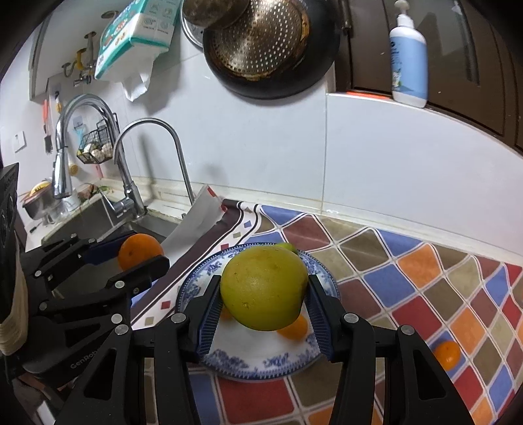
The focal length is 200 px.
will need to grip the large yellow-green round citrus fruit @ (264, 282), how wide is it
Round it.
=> My estimate is 0.04 meters.
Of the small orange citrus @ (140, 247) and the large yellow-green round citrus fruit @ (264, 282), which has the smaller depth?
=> The large yellow-green round citrus fruit, by the look of it.
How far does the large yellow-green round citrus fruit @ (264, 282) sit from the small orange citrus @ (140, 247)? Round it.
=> Looks like 0.11 meters.
